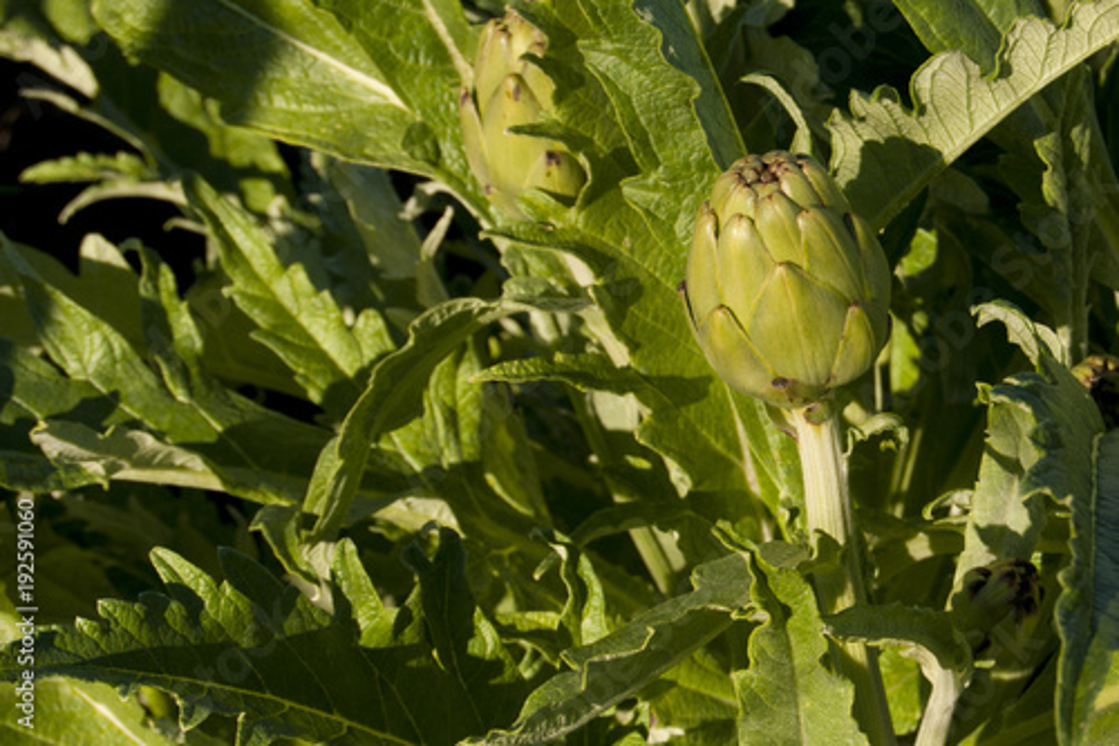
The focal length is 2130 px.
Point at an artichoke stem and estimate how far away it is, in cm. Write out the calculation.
Location: (844, 579)
Opposite edges: (809, 408), (876, 744)
Span in the image = sqrt((876 - 809)^2 + (744 - 408)^2) = 343 px
True span: about 14.0 cm
Distance from the camera = focal length * true span / span in the image = 2130 * 14.0 / 343 = 86.9 cm
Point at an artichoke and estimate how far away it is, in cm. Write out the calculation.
Location: (786, 283)
Opposite edges: (757, 155), (811, 404)
Span in the image = sqrt((811 - 757)^2 + (404 - 155)^2) = 255 px
True span: about 9.6 cm
Distance from the camera = focal length * true span / span in the image = 2130 * 9.6 / 255 = 80.2 cm
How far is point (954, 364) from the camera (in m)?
1.09
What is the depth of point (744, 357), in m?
0.82
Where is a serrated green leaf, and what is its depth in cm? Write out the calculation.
Location: (632, 655)
Opposite edges: (471, 742), (746, 574)
Span in the image = sqrt((746 - 471)^2 + (742 - 574)^2) = 322 px
True span: about 12.4 cm
Distance from the camera = focal length * true span / span in the image = 2130 * 12.4 / 322 = 82.0 cm
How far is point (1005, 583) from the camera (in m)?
0.85
